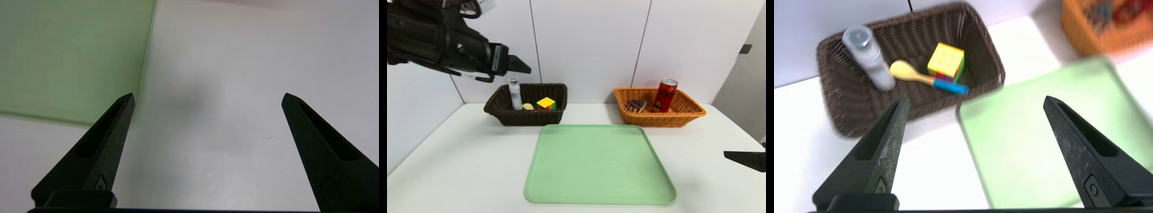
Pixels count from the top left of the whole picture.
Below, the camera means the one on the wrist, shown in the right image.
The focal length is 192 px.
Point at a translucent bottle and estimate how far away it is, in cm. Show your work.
Location: (869, 65)
Endpoints: (860, 66), (880, 50)
Size in pixels = sqrt((880 - 860)**2 + (66 - 50)**2) = 26 px
Physical size ~ 4.4 cm
Distance = focal length * physical size / size in pixels = 192 * 4.4 / 26 = 32.5 cm
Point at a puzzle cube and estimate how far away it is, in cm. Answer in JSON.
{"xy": [946, 62], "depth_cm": 37.0}
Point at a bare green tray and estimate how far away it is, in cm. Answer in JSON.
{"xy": [1041, 133], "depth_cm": 39.6}
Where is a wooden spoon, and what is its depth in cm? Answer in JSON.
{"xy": [907, 72], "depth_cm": 42.2}
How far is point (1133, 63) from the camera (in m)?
0.455
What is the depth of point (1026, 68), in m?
0.448
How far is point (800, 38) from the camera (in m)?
0.338
